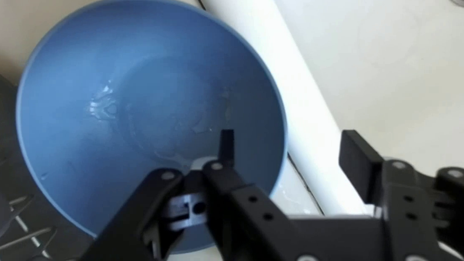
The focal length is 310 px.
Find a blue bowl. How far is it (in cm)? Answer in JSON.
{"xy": [145, 77], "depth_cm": 24.6}
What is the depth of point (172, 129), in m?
0.257
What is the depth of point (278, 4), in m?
0.392
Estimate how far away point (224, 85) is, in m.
0.236
